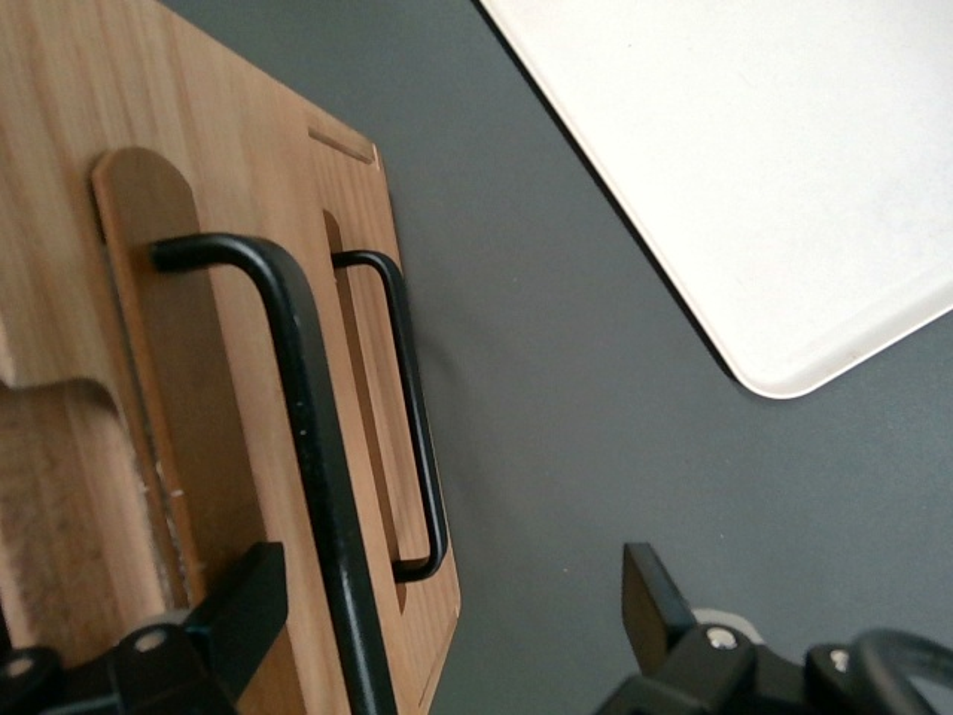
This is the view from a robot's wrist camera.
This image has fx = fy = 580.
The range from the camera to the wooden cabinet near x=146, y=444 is 128 millimeters.
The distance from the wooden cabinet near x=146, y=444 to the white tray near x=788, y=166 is 378 millimeters.
